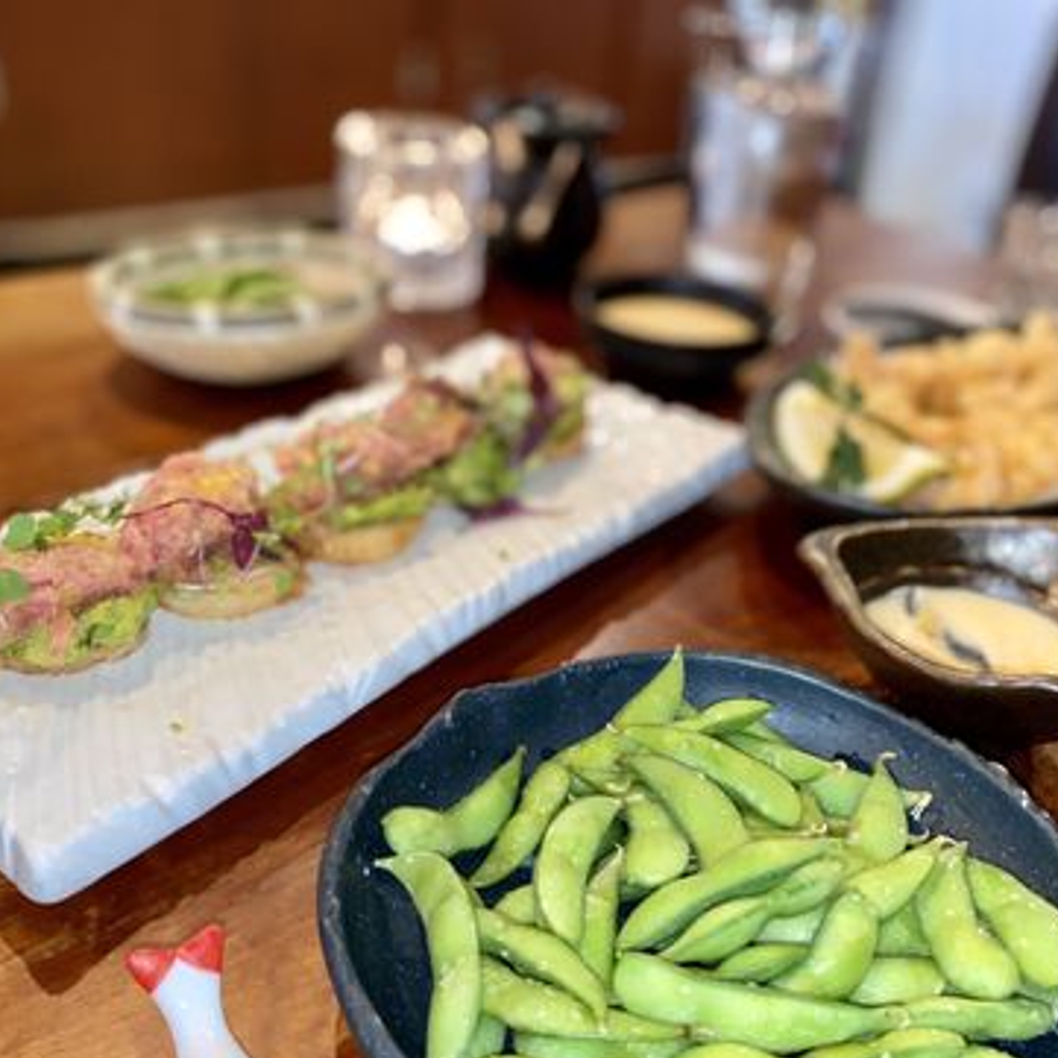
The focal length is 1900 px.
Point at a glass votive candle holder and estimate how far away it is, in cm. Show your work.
Position in the image: (417, 203)
Edge pixels: (385, 112), (452, 306)
Apparent size = sqrt((452 - 385)^2 + (306 - 112)^2) = 205 px
Actual size: about 9.6 cm
Distance = focal length * actual size / apparent size = 1900 * 9.6 / 205 = 89.0 cm
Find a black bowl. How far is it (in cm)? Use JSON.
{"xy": [860, 508], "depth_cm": 68.0}
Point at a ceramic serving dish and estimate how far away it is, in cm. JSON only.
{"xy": [1024, 575], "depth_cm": 64.6}
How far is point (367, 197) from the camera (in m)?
0.898
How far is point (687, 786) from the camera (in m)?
0.537
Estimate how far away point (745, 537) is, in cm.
71.7
